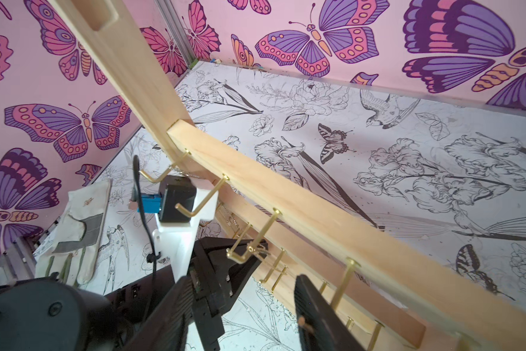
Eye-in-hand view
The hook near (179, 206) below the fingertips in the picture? no
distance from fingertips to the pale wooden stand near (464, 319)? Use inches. 3.4
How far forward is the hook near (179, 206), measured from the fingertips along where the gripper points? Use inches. 2.7
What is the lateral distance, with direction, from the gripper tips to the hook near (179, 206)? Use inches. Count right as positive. -2.0
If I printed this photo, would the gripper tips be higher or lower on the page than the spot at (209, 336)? higher
